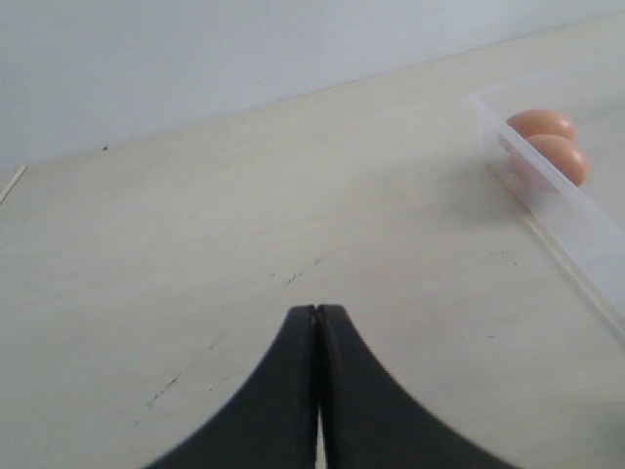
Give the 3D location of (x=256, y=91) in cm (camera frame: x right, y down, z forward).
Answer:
(-7.4, -16.6, 65.9)

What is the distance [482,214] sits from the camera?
0.385 metres

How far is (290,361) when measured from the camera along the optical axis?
0.089 m

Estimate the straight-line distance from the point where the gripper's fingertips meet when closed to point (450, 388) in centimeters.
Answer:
18.5

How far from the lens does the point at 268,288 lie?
370 mm

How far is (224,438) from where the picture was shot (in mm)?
66

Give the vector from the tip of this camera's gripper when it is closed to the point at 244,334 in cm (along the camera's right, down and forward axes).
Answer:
(-4.8, 5.3, 21.7)

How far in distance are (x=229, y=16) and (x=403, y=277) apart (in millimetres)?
414

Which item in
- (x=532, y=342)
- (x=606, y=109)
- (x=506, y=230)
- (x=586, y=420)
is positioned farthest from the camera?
(x=606, y=109)

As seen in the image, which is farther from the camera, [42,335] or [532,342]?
[42,335]

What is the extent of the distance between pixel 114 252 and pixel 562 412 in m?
0.380

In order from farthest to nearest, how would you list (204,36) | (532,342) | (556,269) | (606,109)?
(204,36)
(606,109)
(556,269)
(532,342)

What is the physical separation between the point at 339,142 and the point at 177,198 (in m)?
0.187

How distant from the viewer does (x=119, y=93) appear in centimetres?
63.3

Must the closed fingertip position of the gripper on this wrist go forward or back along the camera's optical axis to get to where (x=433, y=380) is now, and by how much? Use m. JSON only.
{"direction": "forward", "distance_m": 0.161}

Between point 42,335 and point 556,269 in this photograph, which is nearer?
point 556,269

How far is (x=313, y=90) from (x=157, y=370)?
45.3 cm

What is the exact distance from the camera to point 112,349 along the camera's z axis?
0.354 m

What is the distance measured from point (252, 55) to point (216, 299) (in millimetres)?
374

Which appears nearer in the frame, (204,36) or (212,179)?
(212,179)

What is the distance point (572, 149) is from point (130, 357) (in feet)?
1.162

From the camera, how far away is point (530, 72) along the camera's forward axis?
584mm

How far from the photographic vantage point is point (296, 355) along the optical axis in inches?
3.58

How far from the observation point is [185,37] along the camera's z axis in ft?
1.981

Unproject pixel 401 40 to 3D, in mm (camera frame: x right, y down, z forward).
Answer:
(122, -230, 646)

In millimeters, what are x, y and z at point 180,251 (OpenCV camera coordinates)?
(-117, 35, 433)

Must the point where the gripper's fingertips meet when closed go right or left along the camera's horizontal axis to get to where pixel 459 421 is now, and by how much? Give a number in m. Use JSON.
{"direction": "right", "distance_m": 0.078}
